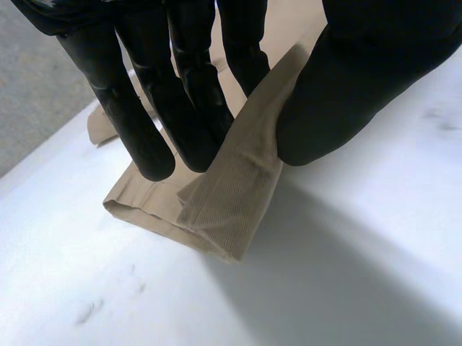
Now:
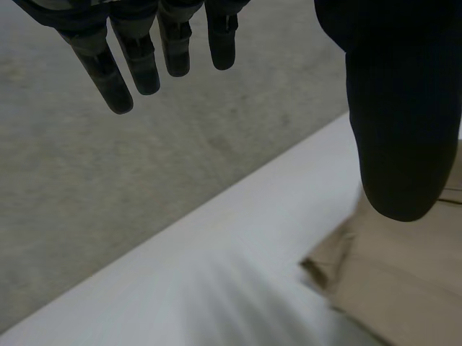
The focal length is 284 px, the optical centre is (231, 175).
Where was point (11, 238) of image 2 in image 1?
out of view
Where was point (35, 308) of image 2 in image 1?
[2, 174]
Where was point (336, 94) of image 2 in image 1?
out of view
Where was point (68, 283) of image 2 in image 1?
[24, 150]
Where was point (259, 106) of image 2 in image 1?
out of view
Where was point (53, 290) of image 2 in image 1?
[12, 158]
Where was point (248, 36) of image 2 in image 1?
out of view
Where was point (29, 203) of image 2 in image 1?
out of view
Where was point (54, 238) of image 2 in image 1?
out of view
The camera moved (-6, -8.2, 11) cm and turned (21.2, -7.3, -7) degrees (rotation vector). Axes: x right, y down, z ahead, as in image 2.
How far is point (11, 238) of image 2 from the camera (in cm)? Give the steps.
Same point in image 1: out of view, so can't triangulate
Estimated depth ≈ 52.8 cm
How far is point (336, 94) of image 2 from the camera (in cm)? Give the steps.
Same point in image 1: out of view, so can't triangulate
Estimated depth ≈ 75.6 cm
